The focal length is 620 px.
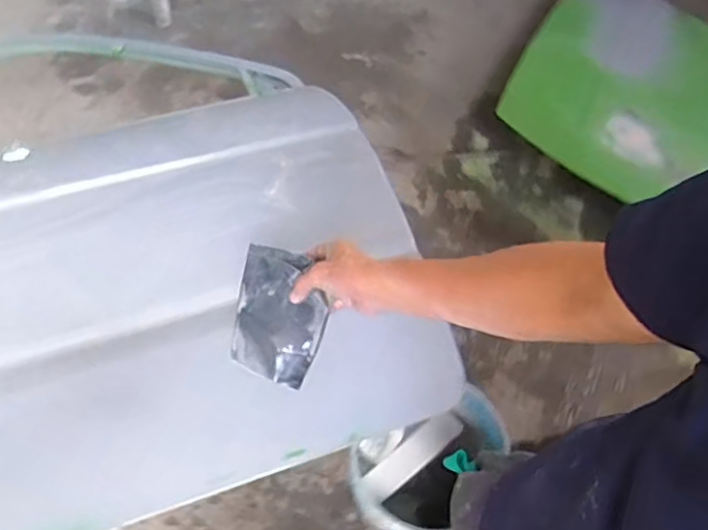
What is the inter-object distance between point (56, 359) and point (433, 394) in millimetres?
548

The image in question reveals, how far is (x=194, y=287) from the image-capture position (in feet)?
3.194

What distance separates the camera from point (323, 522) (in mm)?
1354

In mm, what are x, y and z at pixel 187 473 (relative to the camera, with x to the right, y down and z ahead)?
(-232, 291, 874)

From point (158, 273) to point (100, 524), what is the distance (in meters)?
0.364

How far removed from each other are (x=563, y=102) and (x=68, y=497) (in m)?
1.466

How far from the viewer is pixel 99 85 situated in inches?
78.14

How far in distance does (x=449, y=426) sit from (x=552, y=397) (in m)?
0.391

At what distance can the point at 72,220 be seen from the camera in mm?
1001

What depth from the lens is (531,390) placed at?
1529 mm

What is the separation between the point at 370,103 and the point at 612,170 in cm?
80.2

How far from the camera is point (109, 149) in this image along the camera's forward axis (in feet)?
3.616

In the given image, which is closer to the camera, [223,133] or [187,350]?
[187,350]

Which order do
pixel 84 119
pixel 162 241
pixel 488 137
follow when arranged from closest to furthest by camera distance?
pixel 162 241 < pixel 84 119 < pixel 488 137

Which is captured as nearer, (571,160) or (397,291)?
(397,291)

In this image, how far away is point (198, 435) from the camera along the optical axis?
88.8cm

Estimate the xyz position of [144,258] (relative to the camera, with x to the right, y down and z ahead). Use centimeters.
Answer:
(-32.8, -1.0, 98.6)

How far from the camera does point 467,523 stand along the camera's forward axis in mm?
636

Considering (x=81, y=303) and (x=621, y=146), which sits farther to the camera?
(x=621, y=146)

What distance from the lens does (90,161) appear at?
1.100m

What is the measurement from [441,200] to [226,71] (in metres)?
0.746

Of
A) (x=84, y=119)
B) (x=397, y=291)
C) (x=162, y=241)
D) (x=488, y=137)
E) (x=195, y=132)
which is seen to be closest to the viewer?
(x=397, y=291)

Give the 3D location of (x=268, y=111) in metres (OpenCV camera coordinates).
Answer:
(-0.161, -0.291, 1.183)
